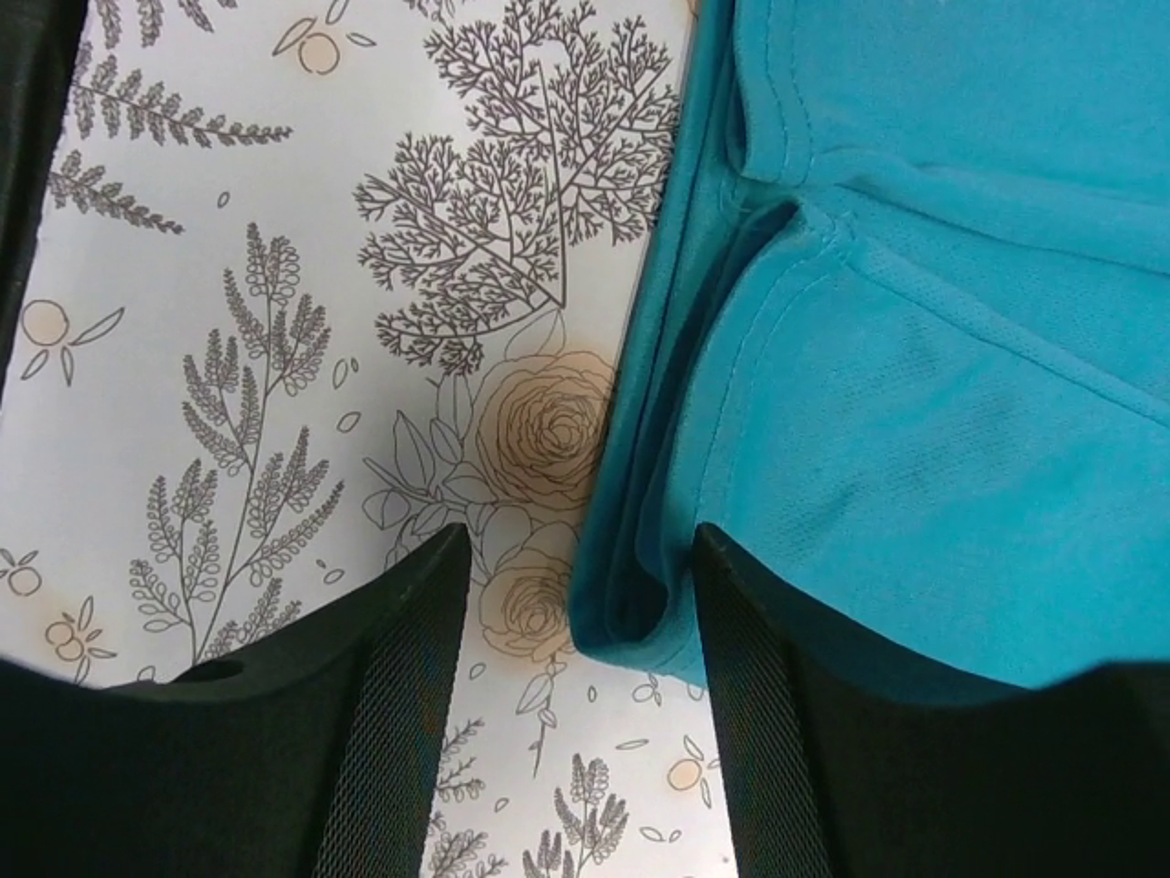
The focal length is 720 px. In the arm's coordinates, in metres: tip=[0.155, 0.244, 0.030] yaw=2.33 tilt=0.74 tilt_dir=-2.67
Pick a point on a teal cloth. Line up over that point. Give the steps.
Teal cloth: pixel (896, 361)
Where the gripper would land: (559, 516)
Offset right in the picture ≈ 0.082 m
Offset up in the picture ≈ 0.035 m
Picture right, in the arm's axes = (cos(yaw), sin(yaw)) = (cos(2.33), sin(2.33)) = (-0.688, 0.725)
Picture up, in the arm's axes = (-sin(yaw), cos(yaw)) = (-0.725, -0.688)
Move = offset right × picture right + offset up × picture up = 0.082 × (-0.688, 0.725) + 0.035 × (-0.725, -0.688) = (-0.082, 0.035) m
New position = tip + move = (0.155, 0.244) + (-0.082, 0.035) = (0.073, 0.279) m
Length of the move = √((-0.082)² + 0.035²) = 0.089 m
Already lined up (within 0.02 m)? 0.089 ≥ 0.02, so no
